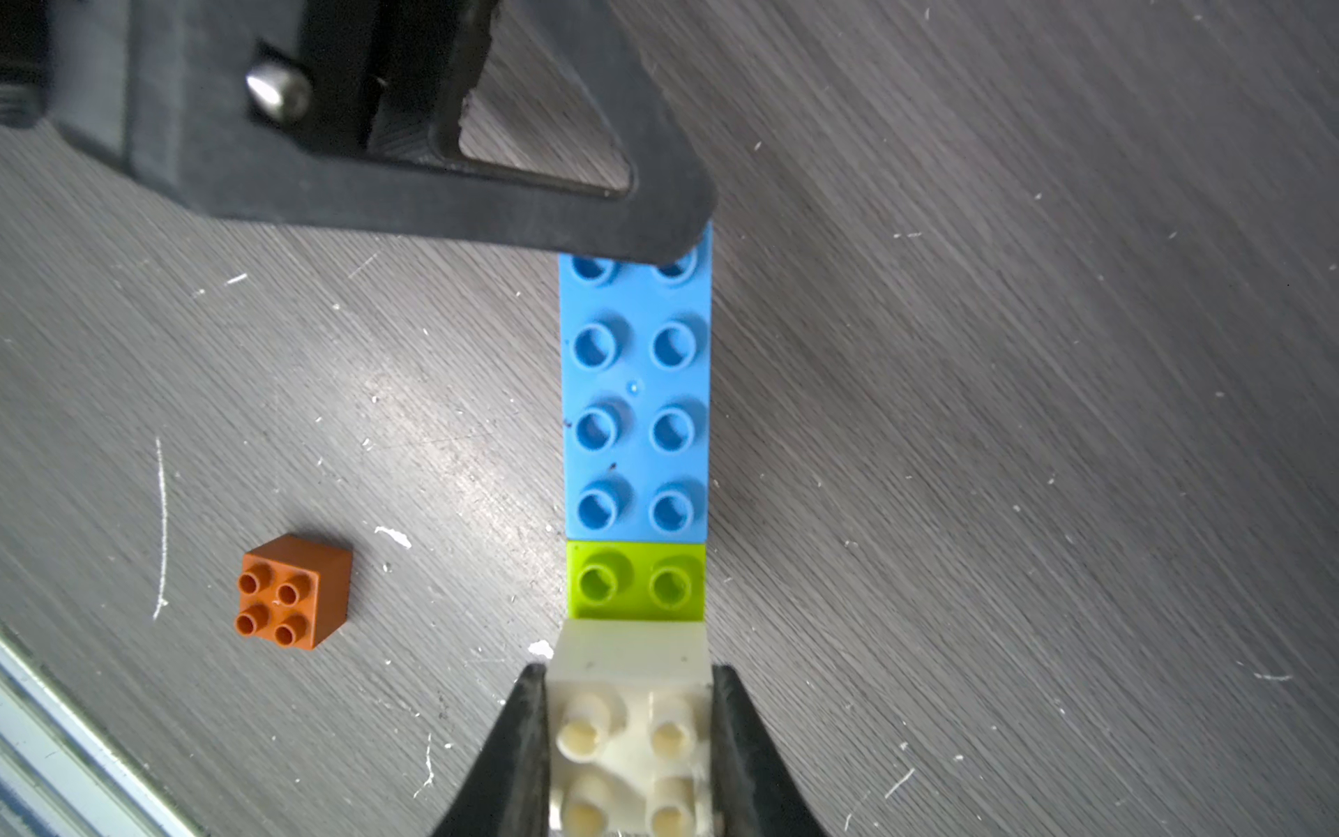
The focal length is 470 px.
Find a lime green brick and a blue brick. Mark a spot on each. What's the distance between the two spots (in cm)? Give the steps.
Lime green brick: at (644, 582), depth ≈ 9.6 cm
Blue brick: at (634, 312), depth ≈ 9.1 cm
Difference in the image plane ≈ 5.1 cm
Depth difference = 9.6 - 9.1 = 0.5 cm
Total distance = √(difference in the image plane² + depth difference²) = √(5.1² + 0.5²) = 5.1 cm
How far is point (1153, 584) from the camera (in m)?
0.168
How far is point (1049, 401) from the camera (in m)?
0.163
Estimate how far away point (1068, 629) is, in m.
0.173
